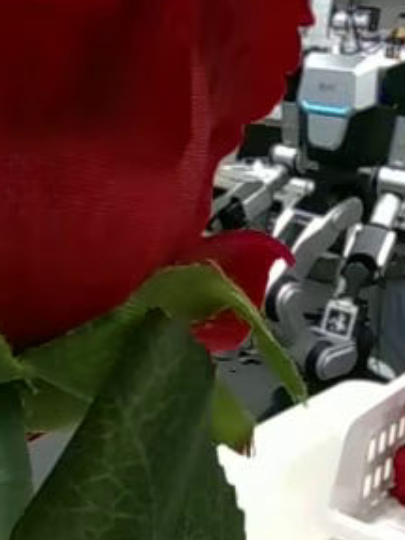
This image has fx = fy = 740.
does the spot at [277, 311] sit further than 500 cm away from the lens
no
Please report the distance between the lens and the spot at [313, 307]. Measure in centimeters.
Somewhere near 234.4 cm.
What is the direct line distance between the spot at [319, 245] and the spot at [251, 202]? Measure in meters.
Roughly 0.248 m.
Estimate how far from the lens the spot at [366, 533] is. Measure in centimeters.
Roughly 62.1 cm.
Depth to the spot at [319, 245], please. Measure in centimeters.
The spot at [319, 245] sits about 224.5 cm away.
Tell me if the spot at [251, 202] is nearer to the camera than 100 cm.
no
